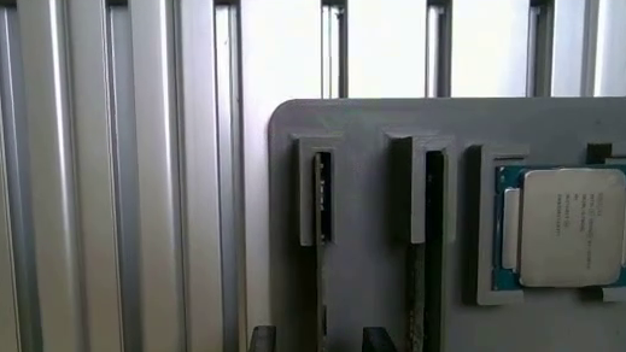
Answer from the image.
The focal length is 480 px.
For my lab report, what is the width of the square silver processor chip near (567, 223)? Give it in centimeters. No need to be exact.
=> 4 cm
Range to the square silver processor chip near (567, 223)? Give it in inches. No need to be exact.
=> Its depth is about 7 in.
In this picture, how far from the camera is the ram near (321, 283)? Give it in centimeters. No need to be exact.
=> Around 16 cm.
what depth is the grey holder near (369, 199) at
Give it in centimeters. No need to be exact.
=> The depth is 18 cm.
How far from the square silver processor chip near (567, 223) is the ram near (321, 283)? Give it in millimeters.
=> That's roughly 90 mm.
